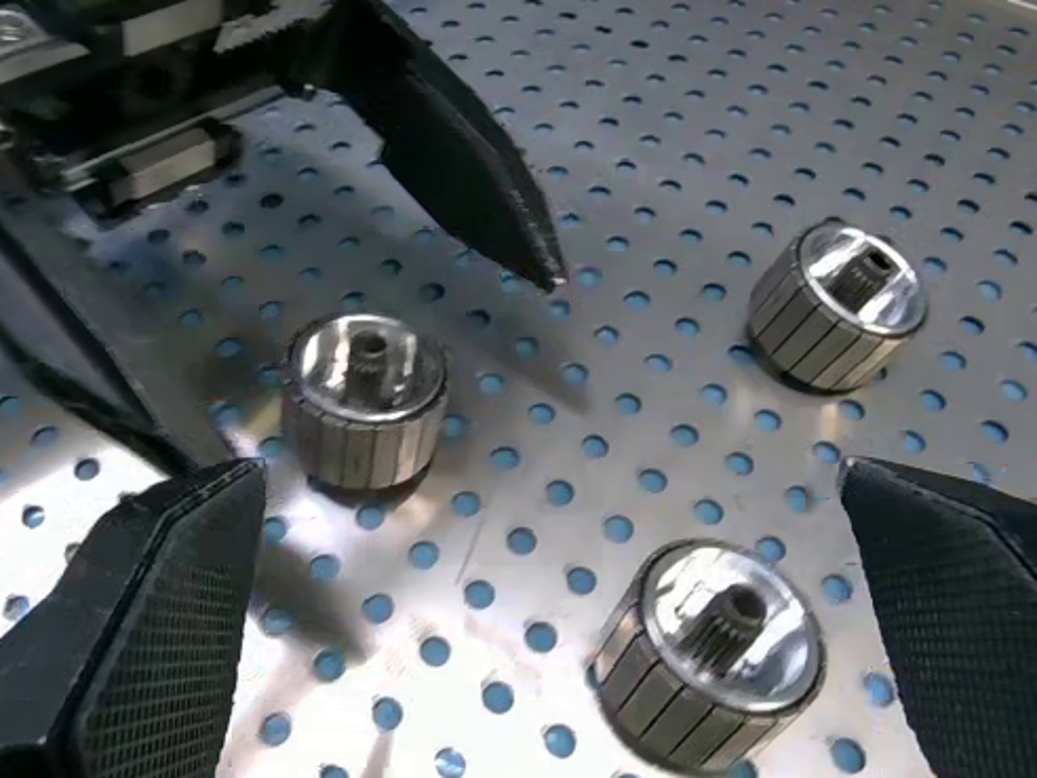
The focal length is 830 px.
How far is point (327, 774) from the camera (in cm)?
15.3
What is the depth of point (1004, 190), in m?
0.246
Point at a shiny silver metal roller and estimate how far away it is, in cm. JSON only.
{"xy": [839, 300], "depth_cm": 19.3}
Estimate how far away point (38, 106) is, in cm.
14.1
